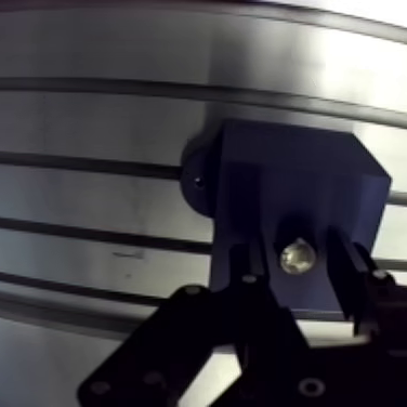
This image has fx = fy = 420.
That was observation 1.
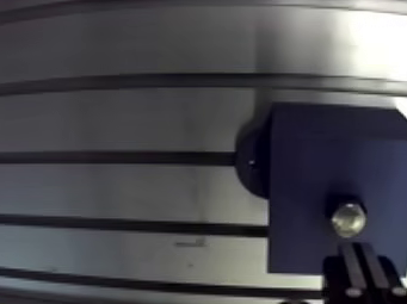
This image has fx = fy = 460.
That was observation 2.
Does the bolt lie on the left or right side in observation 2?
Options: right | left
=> right
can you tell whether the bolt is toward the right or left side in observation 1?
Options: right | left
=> right
